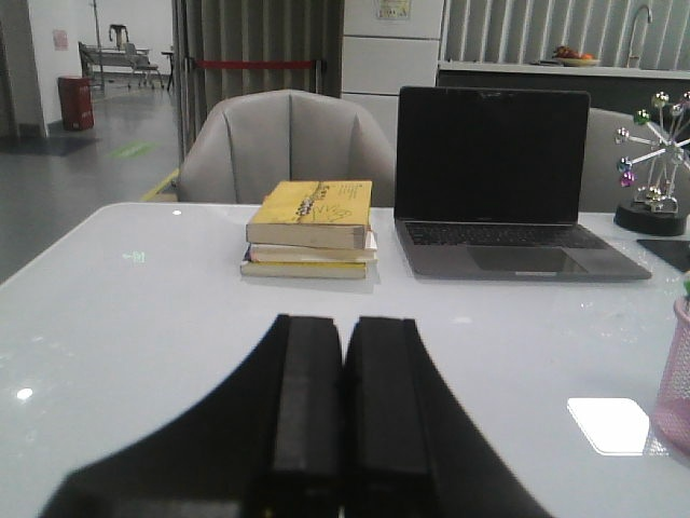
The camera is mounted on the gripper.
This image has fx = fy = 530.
### Identify whichever of the point at 323,161 and the point at 577,171 lies farther from the camera.
The point at 323,161

### Tell me how far into the scene the point at 250,118 sits, measured from the camera. Use inches.
45.8 in

### Need depth of the point at 273,383 from the camera. Use inches.
3.5 in

### Which is closer to where the photo was taken from, the point at 155,371 or the point at 216,144?
The point at 155,371

### I'd like to know the distance between the point at 250,118 and the point at 232,146. Use inches.
3.0 in

### Let me know the depth of the point at 232,146. Use inches.
45.1 in

### Roughly how far is the point at 323,161 from the point at 216,144 in the actual scene, in inches?
9.4 in

